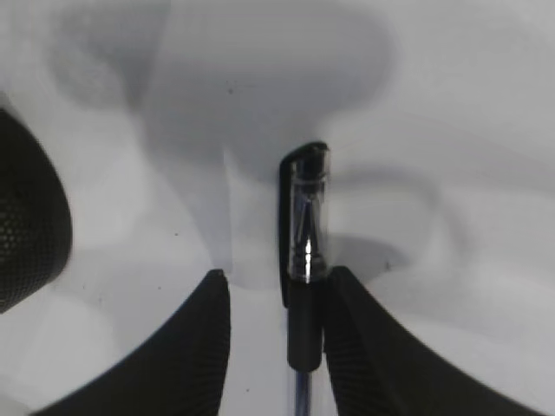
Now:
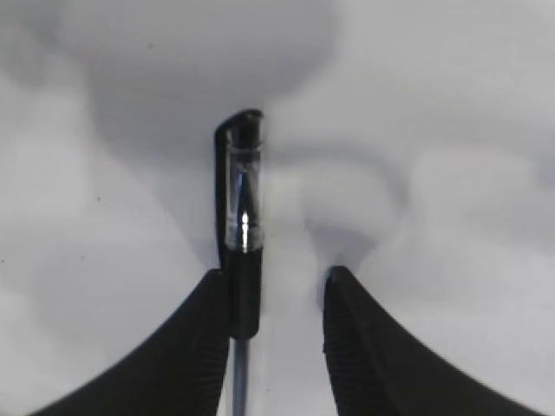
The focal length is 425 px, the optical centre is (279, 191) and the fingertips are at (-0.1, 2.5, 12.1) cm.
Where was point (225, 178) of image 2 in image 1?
[289, 209]
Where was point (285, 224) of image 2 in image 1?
[348, 257]
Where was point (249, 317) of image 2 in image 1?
[310, 350]
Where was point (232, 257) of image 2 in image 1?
[294, 287]
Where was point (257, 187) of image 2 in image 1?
[320, 217]
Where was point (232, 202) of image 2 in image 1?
[296, 231]
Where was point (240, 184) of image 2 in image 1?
[303, 212]
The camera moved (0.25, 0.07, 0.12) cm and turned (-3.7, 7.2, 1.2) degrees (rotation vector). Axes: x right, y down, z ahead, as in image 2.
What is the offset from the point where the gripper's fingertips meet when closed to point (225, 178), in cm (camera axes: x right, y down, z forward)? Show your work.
Match in image 1: (289, 209)
Lens distortion: small
Corrected for the turn = (289, 209) rotated by (3.7, -7.2, -1.2) degrees = (236, 182)
Parallax in x = 236 - 225 = 11 px
Pixels from centre = 236 - 279 = -43 px
Depth = (focal length × move right - pixels from centre × move ahead) / parallax = (425 × 0.25 - (-43) × 0.12) / 11 = (106.25 - (-5.16)) / 11 = 111.41 / 11 = 10.1 cm
Right of the camera = (x - centre x) × depth / focal length = (225 - 279) × 10.1 / 425 = -1.3 cm
Down from the camera = (y - centre y) × depth / focal length = (178 - 191) × 10.1 / 425 = -0.3 cm
Offset = (right, down, depth) - fingertips = (-1.3, -0.3, 10.1) - (-0.1, 2.5, 12.1) = (-1.2, -2.8, -2.0) cm
If I closed now, would that point be between the fingertips? no
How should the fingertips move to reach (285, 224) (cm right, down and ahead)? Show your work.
Match in image 1: (348, 257)
Lens distortion: small
Corrected for the turn = (348, 257) rotated by (3.7, -7.2, -1.2) degrees = (295, 228)
Parallax in x = 295 - 285 = 10 px
Pixels from centre = 295 - 279 = 16 px
Depth = (focal length × move right - pixels from centre × move ahead) / parallax = (425 × 0.25 - 16 × 0.12) / 10 = (106.25 - 1.92) / 10 = 104.33 / 10 = 10.4 cm
Right of the camera = (x - centre x) × depth / focal length = (285 - 279) × 10.4 / 425 = 0.1 cm
Down from the camera = (y - centre y) × depth / focal length = (224 - 191) × 10.4 / 425 = 0.8 cm
Offset = (right, down, depth) - fingertips = (0.1, 0.8, 10.4) - (-0.1, 2.5, 12.1) = (0.2, -1.7, -1.7) cm
If I closed now, would that point be between the fingertips? no
